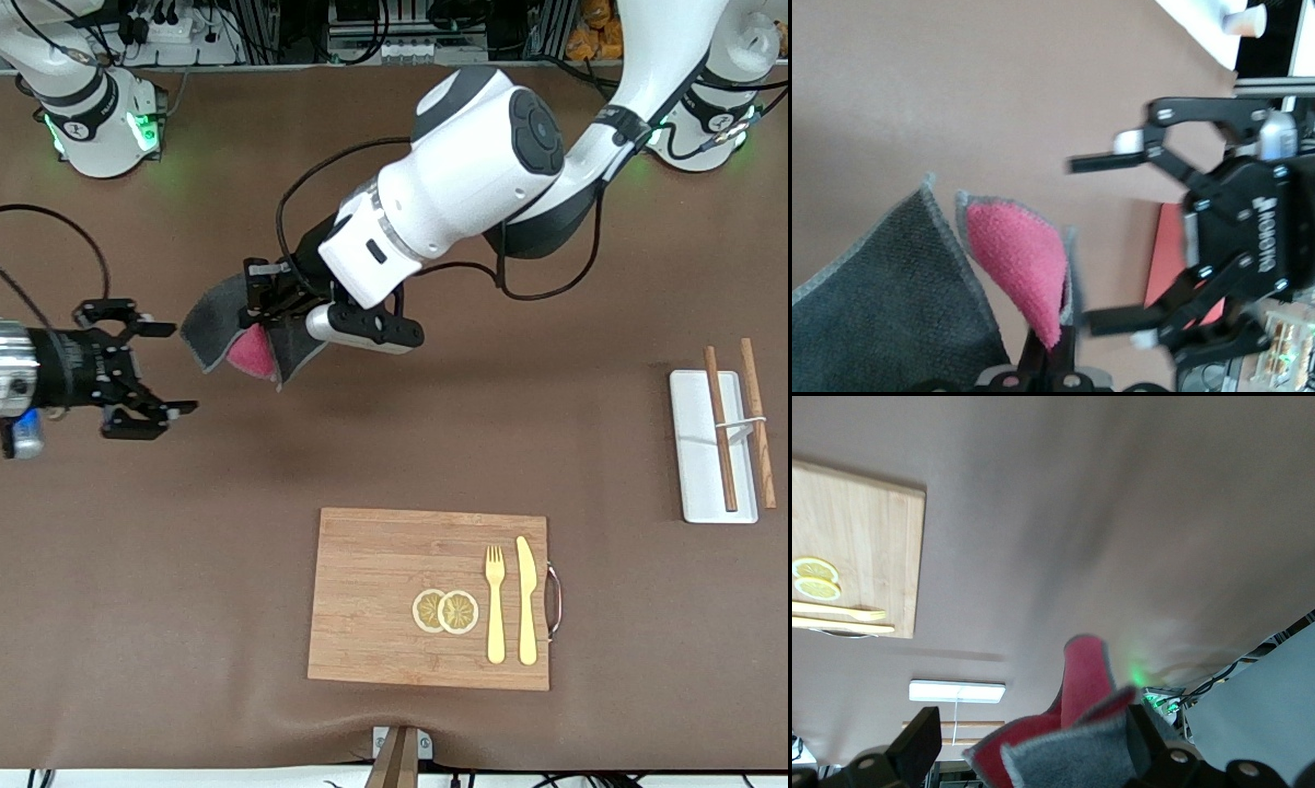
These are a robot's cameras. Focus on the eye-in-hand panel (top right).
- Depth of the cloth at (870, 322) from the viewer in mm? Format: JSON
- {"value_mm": 162}
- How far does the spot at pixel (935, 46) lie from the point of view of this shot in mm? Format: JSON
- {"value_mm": 512}
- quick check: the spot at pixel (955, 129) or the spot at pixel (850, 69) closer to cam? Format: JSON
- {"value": "spot at pixel (850, 69)"}
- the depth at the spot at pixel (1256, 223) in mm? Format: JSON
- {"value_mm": 218}
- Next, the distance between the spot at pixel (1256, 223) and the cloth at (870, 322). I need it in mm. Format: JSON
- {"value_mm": 190}
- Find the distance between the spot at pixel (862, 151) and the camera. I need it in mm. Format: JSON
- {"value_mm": 468}
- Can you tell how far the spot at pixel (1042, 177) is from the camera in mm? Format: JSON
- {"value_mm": 669}
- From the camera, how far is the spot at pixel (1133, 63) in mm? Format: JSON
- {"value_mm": 804}
